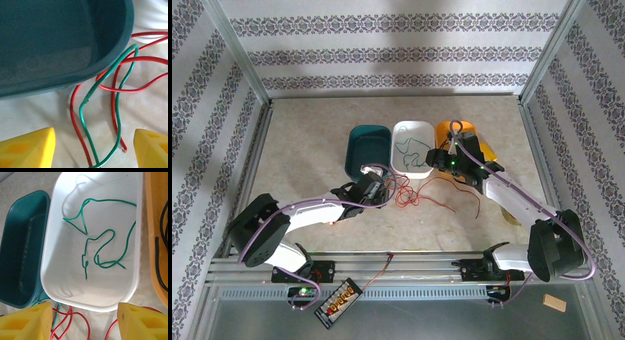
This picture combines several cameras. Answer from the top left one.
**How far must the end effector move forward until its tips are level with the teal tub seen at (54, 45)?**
The teal tub seen at (54, 45): 7.6 centimeters.

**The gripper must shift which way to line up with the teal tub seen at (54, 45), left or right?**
left

